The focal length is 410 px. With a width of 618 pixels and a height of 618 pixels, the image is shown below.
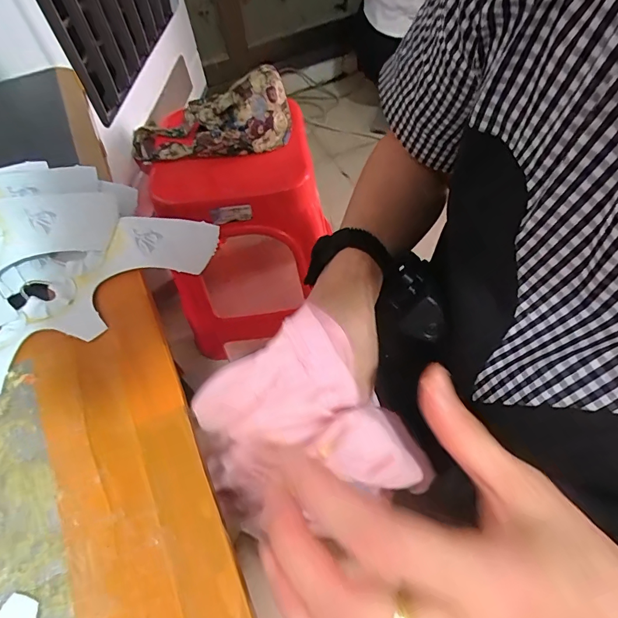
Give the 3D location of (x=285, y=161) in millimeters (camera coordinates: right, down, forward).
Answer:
(-40, -258, 722)

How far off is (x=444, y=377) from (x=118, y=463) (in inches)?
6.73

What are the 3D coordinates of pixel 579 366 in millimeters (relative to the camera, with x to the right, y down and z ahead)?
(125, 27, 191)

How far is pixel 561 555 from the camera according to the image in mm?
149

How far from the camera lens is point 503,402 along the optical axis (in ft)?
0.734

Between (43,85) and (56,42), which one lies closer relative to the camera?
(43,85)

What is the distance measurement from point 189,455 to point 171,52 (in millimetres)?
829

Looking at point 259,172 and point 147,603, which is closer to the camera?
point 147,603

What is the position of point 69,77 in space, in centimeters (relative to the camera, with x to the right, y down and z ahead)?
(-25.3, -24.5, 43.8)

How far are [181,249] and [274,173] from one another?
1.494 feet

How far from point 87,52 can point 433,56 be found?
557mm

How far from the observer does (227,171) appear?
2.303ft

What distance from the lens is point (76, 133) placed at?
48.0 cm

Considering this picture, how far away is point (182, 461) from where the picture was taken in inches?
8.68

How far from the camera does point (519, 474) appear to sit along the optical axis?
0.167 meters

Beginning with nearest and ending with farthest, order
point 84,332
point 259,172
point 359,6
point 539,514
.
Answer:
1. point 539,514
2. point 84,332
3. point 259,172
4. point 359,6

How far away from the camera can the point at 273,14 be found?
1.126 meters

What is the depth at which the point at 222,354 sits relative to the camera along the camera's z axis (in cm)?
101.3

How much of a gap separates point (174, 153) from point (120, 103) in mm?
110

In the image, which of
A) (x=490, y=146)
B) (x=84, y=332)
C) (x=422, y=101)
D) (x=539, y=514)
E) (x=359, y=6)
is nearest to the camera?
(x=539, y=514)

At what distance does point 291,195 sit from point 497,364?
1.812 ft

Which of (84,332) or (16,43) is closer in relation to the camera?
(84,332)

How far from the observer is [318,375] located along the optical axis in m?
0.212
